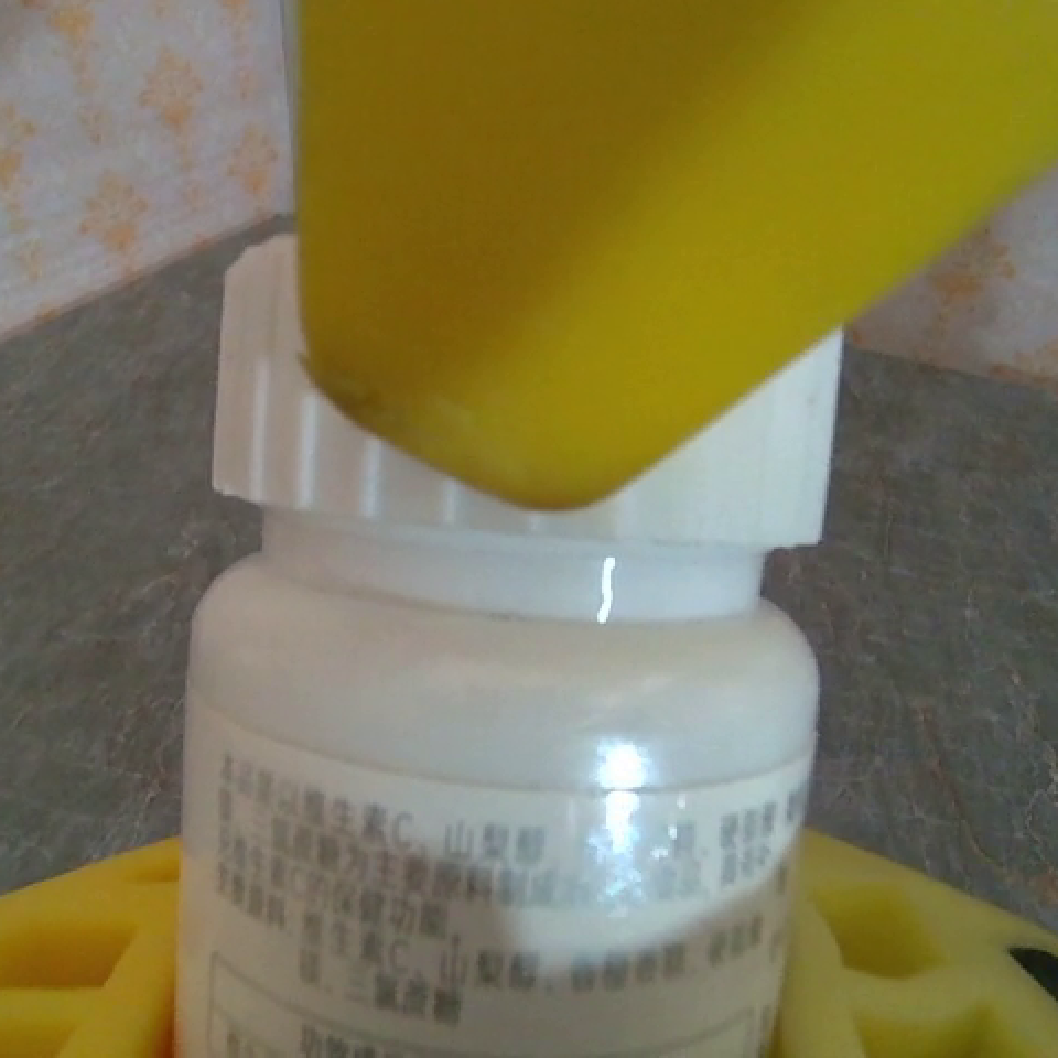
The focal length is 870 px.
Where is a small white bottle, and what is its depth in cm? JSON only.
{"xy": [501, 739], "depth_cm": 5.0}
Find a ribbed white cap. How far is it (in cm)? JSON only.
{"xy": [746, 486], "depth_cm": 5.5}
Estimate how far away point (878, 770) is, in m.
0.279
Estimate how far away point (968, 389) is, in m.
0.491
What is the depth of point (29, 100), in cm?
48.6
